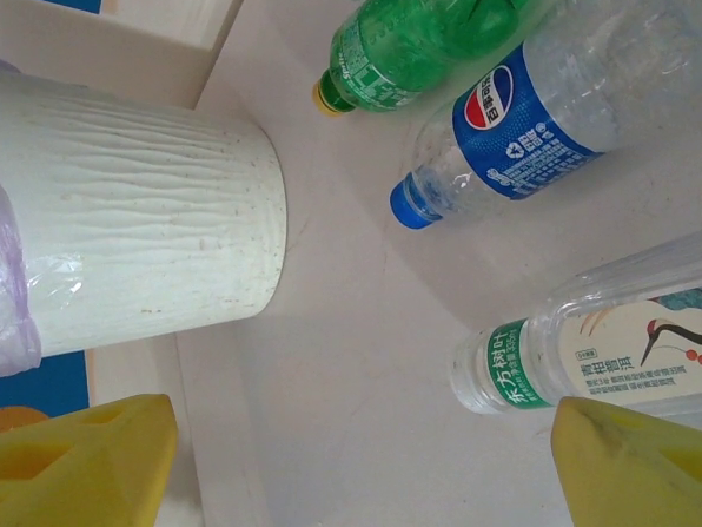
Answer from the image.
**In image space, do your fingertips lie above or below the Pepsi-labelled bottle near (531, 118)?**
The fingertips appear below the Pepsi-labelled bottle near (531, 118) in the shot.

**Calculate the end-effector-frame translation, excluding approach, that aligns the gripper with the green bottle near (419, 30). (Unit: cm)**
I'd say 2.7 cm to the right and 6.9 cm up.

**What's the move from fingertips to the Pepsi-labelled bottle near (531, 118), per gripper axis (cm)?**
6.4 cm to the right, 3.9 cm up and 11.1 cm forward to get there.

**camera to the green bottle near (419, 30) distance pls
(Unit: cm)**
About 22.1 cm from the camera.

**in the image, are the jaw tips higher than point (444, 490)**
Yes.

